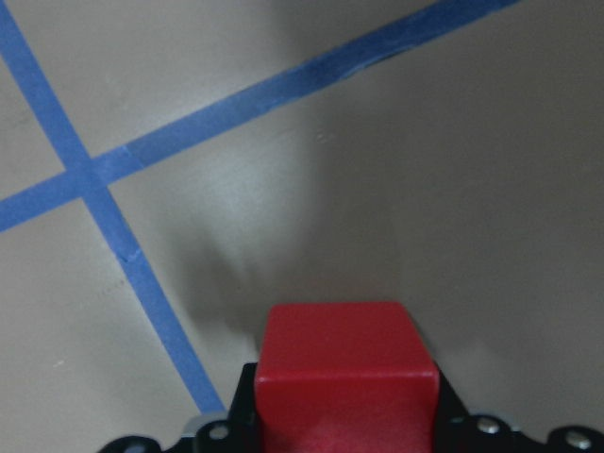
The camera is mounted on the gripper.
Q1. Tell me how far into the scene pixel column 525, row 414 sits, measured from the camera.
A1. Roughly 176 millimetres

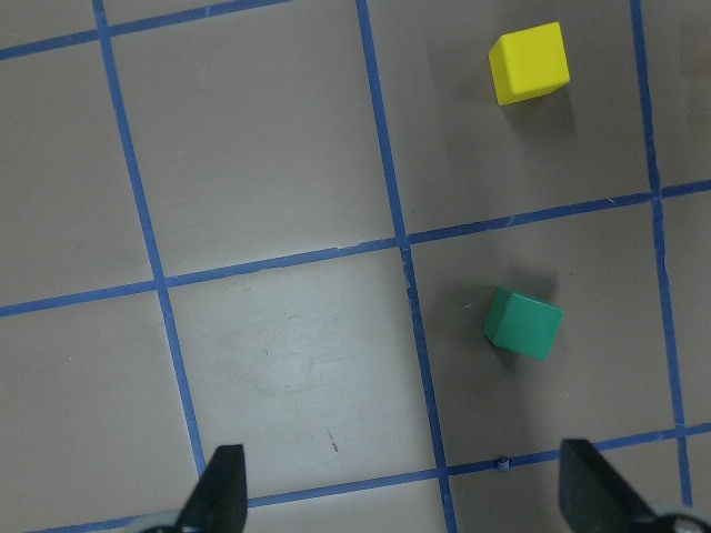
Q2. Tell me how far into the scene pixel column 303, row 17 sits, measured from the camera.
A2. Roughly 468 millimetres

